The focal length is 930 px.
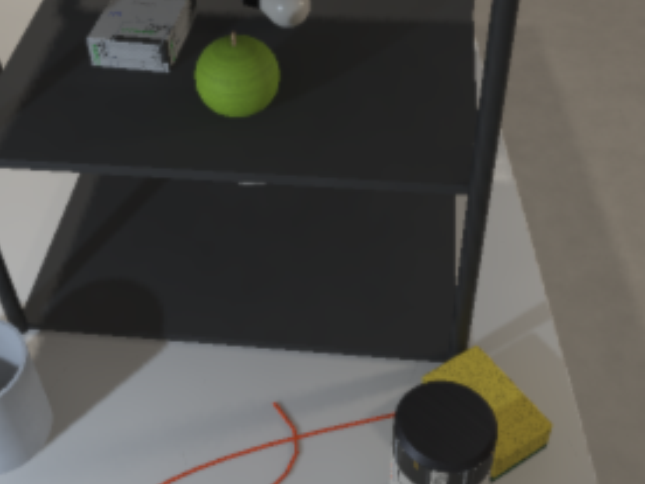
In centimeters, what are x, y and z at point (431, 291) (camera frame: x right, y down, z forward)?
(9.4, 4.2, 82.1)

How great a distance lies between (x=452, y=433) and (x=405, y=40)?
1.034 ft

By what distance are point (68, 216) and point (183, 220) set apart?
4.44 inches

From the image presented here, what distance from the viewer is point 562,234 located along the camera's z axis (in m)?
2.109

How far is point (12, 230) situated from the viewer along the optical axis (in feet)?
2.918

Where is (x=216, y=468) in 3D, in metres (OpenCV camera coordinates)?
(-0.082, 0.171, 0.721)

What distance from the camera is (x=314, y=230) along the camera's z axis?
0.871m

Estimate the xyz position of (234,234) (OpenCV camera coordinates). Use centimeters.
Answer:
(-8.2, -0.7, 86.8)

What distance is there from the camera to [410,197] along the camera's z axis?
89.8 cm

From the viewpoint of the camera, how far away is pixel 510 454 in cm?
69.5

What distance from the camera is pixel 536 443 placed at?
2.333ft

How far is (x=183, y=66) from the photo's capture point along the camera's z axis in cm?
72.4

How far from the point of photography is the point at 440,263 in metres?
0.842

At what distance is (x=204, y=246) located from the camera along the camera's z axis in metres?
0.859
